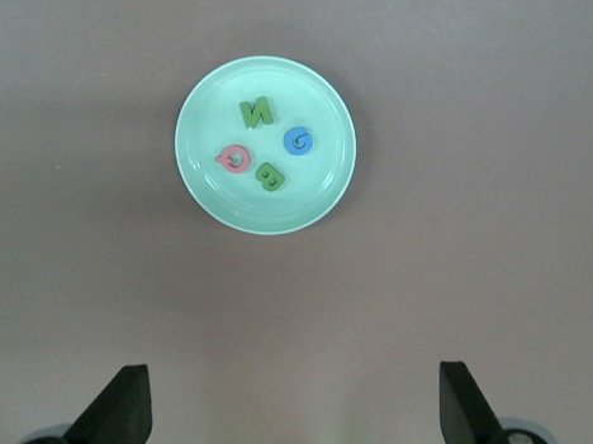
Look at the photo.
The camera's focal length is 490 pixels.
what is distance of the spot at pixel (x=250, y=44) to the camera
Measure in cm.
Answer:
about 53 cm
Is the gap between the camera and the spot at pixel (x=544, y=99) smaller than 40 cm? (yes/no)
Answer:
no
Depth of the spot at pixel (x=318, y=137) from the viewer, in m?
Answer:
about 0.55 m
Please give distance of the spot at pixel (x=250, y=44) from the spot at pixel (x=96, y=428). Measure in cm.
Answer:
about 47 cm
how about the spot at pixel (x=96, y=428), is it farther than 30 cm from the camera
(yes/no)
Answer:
no
